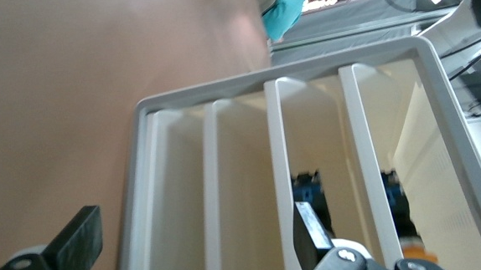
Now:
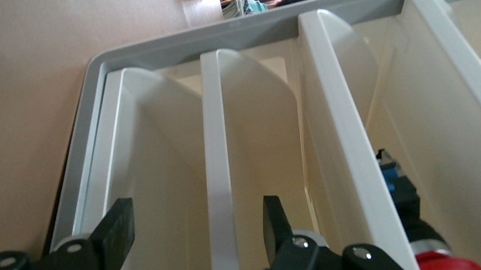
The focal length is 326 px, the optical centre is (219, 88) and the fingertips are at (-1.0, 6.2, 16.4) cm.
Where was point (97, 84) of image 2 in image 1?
[139, 127]
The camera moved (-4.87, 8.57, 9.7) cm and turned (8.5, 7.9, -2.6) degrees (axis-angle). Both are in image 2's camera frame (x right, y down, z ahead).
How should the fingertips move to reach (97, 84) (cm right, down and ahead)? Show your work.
Same point in image 1: (139, 127)
Lens distortion: small
Corrected for the turn = (139, 127) rotated by (-8.5, -7.9, 2.6) degrees = (83, 175)
Shift in y = 175 − 84 = 91 px
Pixels from centre = 175 − 88 = 87 px
Depth = (focal length × move down − pixels from centre × move ahead) / shift = (326 × 8.57 − 87 × 9.7) / 91 = (2793.82 − 843.9) / 91 = 1949.92 / 91 = 21.4 cm
Right of the camera = (x − centre x) × depth / focal length = (97 − 219) × 21.4 / 326 = -8.0 cm
Down from the camera = (y − centre y) × depth / focal length = (84 − 88) × 21.4 / 326 = -0.3 cm
From the fingertips = (right, down, depth) − fingertips = (-8.0, -0.3, 21.4) − (-1.0, 6.2, 16.4) = (-7.0, -6.5, 5.0) cm
Would the fingertips close on that exact spot? no
